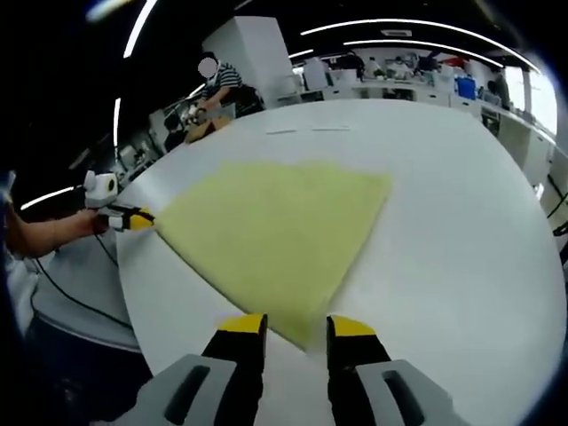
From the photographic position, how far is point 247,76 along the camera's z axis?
2148 millimetres

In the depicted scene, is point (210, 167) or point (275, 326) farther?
point (210, 167)

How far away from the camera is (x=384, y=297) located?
0.399 ft

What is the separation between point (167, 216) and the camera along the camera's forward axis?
32.4 centimetres

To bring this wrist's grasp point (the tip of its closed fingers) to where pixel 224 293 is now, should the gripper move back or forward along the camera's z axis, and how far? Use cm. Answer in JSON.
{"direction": "forward", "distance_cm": 3.7}

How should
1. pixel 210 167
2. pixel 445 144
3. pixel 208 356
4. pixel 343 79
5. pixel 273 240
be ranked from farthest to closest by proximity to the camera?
pixel 343 79, pixel 210 167, pixel 445 144, pixel 273 240, pixel 208 356

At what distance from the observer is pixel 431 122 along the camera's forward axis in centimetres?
36.2

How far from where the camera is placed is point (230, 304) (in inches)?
6.08

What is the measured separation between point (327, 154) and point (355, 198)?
0.15 m

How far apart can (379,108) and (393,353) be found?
2.384 ft

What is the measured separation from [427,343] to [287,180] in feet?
0.85

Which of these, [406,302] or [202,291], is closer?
[406,302]

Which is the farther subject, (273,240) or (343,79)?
(343,79)

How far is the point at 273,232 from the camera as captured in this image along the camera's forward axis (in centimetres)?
20.3

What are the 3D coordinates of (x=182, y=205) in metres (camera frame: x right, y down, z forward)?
(-0.225, -0.046, 0.331)

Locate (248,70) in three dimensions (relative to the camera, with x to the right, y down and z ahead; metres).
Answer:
(-0.699, -2.418, 2.062)

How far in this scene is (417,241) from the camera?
0.466 feet

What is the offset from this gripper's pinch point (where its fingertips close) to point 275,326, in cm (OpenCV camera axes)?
(-2.5, 2.0, 0.3)

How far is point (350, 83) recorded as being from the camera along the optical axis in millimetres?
1748

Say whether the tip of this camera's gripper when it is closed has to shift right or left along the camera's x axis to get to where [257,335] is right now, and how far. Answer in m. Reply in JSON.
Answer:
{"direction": "left", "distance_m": 0.029}

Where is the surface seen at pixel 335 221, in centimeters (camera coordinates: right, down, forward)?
(4.2, -0.7, 18.8)

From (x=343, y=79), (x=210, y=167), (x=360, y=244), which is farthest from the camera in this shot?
(x=343, y=79)

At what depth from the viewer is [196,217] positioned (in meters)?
0.28

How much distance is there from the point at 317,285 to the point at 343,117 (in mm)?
548

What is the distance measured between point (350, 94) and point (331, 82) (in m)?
0.34

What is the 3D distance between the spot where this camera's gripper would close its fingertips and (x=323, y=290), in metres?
0.02

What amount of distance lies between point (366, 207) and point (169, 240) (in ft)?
0.95
